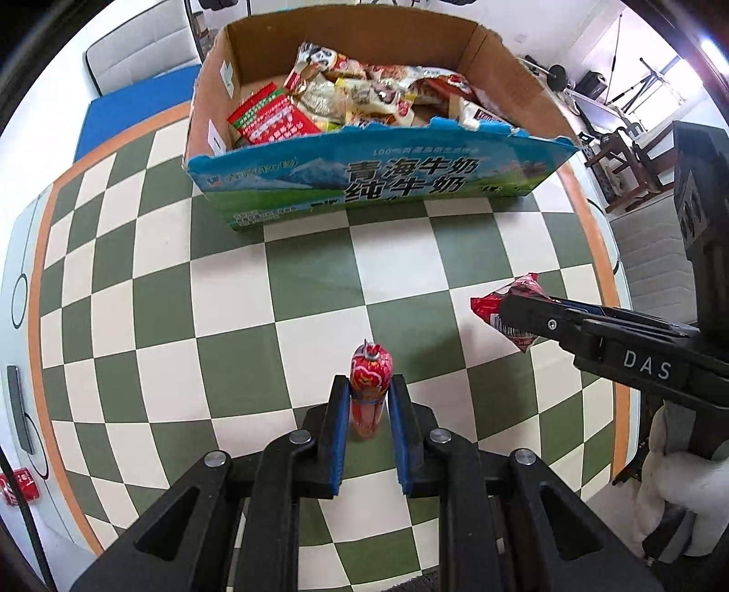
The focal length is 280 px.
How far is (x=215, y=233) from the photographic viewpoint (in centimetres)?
24.0

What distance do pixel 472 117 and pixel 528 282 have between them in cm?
17.6

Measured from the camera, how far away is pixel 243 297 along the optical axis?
236mm

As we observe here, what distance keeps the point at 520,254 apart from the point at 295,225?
24.4cm

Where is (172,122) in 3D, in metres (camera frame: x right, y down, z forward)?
(-0.269, -0.262, 0.250)

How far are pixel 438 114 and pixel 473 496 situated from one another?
0.36m

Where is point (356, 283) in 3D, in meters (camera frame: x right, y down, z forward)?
(-0.009, -0.024, 0.251)

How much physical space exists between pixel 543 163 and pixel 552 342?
194 millimetres

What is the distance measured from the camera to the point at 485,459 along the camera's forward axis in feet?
0.21

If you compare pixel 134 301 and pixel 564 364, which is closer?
pixel 134 301

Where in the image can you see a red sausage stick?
(370, 392)

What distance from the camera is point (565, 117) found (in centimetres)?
17.5

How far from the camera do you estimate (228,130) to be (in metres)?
0.22

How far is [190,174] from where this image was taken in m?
0.14

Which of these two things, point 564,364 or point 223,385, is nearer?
point 223,385

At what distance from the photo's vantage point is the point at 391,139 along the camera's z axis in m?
0.15

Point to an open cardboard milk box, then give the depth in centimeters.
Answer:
(378, 178), 20.4 centimeters

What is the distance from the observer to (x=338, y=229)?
0.26m

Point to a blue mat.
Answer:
(132, 114)
